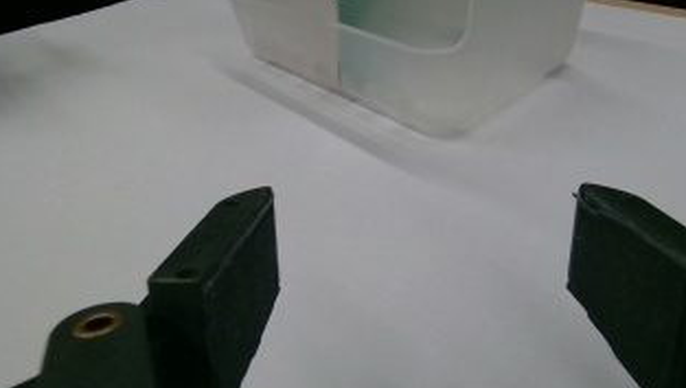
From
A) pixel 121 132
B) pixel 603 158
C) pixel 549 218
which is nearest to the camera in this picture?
pixel 549 218

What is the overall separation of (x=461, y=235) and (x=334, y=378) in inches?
3.05

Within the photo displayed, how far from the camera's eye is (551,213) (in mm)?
196

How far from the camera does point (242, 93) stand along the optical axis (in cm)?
33.1

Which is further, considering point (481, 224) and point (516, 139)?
point (516, 139)

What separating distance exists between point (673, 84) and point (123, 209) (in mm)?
309

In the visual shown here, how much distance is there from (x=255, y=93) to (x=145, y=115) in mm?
72

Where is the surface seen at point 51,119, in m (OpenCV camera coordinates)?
(-0.195, -0.050, 0.336)

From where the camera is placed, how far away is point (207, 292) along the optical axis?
68 mm

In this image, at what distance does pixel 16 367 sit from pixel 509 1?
0.247 metres

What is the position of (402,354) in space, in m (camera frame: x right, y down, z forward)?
(0.020, 0.053, 0.157)

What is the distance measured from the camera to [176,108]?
32.7 cm

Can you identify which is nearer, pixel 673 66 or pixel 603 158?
pixel 603 158

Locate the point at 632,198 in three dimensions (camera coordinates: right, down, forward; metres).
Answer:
(0.056, 0.001, 0.087)

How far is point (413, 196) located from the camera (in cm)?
22.0

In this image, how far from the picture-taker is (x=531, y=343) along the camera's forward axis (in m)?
0.152

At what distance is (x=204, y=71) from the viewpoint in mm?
369

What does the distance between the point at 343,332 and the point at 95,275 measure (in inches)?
4.46

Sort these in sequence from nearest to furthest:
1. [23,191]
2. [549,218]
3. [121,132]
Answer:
[549,218] < [23,191] < [121,132]

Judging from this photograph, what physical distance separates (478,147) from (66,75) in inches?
13.25

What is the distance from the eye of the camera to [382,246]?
19.8 cm

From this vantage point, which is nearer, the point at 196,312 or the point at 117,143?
the point at 196,312

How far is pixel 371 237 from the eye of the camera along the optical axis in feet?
0.665
